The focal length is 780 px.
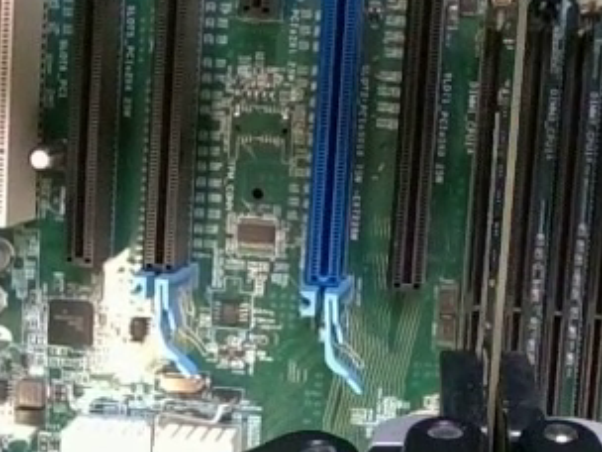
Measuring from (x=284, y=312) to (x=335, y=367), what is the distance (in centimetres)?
2.5

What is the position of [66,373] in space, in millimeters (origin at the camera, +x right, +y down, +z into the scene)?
(-60, 38, 219)

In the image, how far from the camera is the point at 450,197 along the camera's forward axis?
0.194 meters

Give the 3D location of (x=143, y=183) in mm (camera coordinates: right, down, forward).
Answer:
(-39, -11, 204)

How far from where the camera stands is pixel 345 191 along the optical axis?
192 mm

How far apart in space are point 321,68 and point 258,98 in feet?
0.069

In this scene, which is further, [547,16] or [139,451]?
[139,451]

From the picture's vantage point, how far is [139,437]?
21.0cm

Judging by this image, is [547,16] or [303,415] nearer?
[547,16]

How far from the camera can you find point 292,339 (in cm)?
20.7

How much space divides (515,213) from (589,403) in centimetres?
5.3

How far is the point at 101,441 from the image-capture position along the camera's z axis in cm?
21.0

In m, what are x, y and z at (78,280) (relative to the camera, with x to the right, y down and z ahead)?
(-0.057, 0.014, 0.214)

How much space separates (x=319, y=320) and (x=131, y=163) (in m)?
0.062

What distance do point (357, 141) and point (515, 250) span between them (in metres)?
0.048

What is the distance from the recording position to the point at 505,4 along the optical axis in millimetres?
176

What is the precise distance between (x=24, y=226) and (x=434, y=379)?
0.113 m

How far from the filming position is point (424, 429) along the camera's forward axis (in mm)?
115

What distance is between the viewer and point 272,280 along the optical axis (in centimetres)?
20.6

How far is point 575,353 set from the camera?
0.194 m

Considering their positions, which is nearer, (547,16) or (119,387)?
(547,16)
